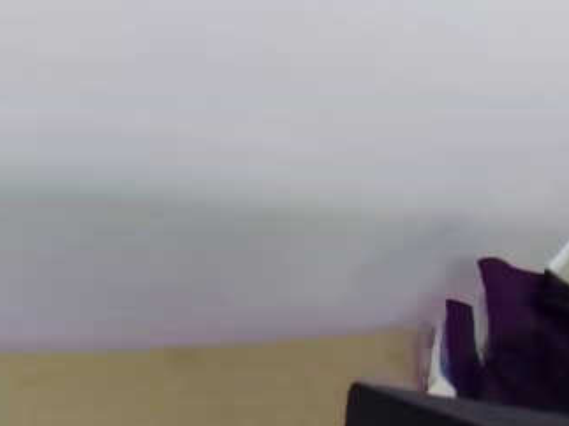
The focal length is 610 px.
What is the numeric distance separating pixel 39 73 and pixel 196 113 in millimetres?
155

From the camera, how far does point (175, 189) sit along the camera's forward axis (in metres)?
0.611

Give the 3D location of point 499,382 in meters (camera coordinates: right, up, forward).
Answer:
(0.276, -0.205, 0.709)

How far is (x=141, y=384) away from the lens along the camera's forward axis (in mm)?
588

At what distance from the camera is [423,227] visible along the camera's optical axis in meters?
0.877

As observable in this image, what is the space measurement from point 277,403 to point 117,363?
18.5 cm

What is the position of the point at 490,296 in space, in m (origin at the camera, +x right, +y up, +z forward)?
(0.281, -0.108, 0.784)

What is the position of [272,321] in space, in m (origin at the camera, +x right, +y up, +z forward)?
(-0.016, -0.157, 0.879)

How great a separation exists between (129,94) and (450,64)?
0.361 m

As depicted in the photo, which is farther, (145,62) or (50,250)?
(50,250)

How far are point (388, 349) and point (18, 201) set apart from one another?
0.523m

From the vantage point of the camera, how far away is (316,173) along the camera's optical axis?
688 mm

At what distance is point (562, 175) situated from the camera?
0.969m

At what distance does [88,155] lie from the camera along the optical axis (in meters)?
0.534

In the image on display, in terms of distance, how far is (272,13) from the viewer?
513mm

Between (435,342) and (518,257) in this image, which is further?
(518,257)

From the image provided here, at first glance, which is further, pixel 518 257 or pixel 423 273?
pixel 518 257

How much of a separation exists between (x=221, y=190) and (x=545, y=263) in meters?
0.849

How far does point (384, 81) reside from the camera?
0.634m

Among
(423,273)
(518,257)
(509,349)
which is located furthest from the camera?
(518,257)

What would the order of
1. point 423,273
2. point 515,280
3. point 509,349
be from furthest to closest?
point 423,273 → point 515,280 → point 509,349

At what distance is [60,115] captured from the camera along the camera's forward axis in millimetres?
490

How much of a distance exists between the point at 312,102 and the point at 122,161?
20.0 centimetres
